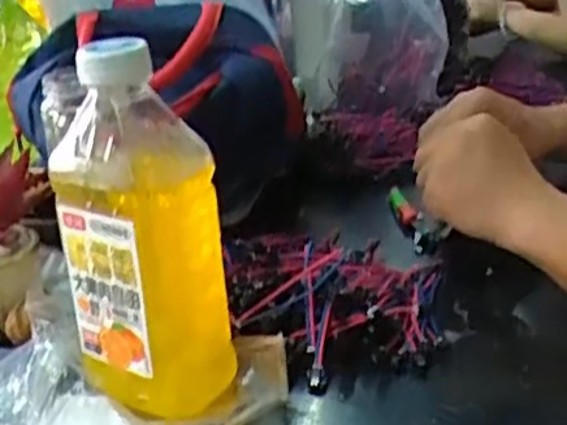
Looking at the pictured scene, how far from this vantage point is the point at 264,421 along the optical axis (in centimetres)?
49.9

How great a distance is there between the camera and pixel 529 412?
1.665 feet

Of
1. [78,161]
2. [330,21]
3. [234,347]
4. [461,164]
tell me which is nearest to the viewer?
[78,161]

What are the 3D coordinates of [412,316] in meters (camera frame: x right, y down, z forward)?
(0.089, 0.071, 0.578)

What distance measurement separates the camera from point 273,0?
120.3 cm

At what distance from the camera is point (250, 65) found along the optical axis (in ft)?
2.35

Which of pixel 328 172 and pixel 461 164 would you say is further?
pixel 328 172

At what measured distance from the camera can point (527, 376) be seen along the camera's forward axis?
53.7cm

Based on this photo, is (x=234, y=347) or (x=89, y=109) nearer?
(x=89, y=109)

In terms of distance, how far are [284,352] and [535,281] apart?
0.631 feet

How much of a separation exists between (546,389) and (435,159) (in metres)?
0.20

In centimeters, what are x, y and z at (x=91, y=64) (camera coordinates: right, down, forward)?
(-11.0, -8.5, 47.4)

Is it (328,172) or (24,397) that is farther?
(328,172)

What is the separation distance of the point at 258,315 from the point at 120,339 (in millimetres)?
105

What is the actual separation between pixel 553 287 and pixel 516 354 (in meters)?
0.07

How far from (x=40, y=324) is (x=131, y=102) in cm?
17.1

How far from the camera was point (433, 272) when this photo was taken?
665 millimetres

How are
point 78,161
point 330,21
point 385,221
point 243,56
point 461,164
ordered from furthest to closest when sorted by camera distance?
point 330,21
point 385,221
point 243,56
point 461,164
point 78,161

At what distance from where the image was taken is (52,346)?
0.54 metres

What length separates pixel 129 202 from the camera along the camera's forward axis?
1.524 feet

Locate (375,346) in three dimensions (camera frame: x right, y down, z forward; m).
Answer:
(0.061, 0.089, 0.561)

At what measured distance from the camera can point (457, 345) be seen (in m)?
0.57

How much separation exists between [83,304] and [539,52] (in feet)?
2.62
